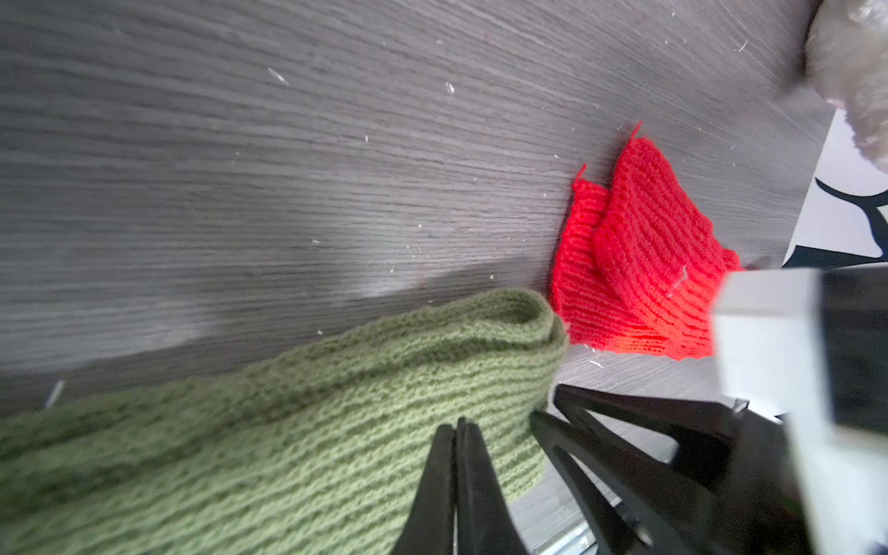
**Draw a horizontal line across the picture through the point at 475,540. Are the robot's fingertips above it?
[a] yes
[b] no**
[a]

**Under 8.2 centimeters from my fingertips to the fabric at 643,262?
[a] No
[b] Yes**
[a]

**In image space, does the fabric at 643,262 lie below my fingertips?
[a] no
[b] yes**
[a]

